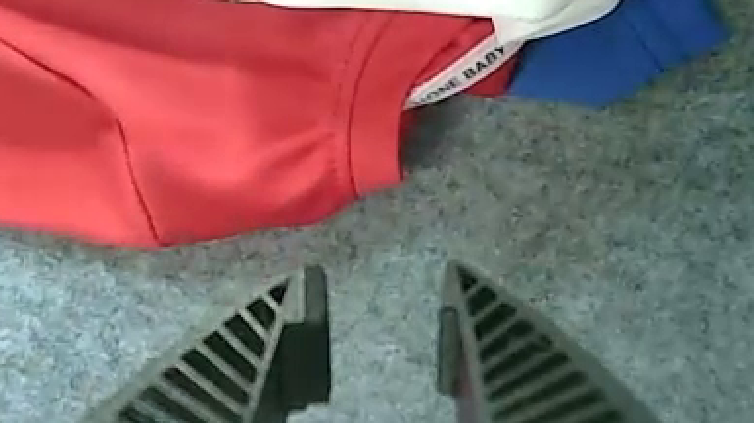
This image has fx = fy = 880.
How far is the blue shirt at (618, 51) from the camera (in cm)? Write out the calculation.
Actual size ~ 5.3 cm
Edges: (518, 97), (716, 6)
Apparent size = sqrt((716 - 518)**2 + (97 - 6)**2) = 218 px
Distance = focal length * actual size / apparent size = 880 * 5.3 / 218 = 21.4 cm
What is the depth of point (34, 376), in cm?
26.8
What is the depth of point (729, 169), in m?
0.23
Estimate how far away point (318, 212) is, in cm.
23.1
